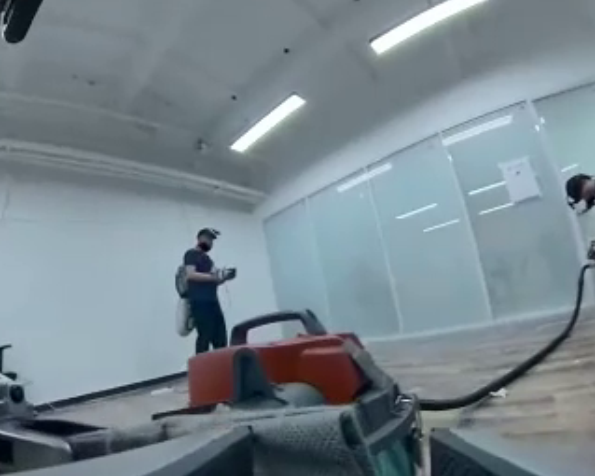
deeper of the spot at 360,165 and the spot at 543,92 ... spot at 360,165
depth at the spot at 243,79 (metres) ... 4.06
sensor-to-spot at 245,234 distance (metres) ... 5.30
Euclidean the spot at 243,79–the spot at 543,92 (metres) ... 3.92
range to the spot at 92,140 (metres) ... 3.84
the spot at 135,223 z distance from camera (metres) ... 4.01
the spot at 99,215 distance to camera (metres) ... 3.68
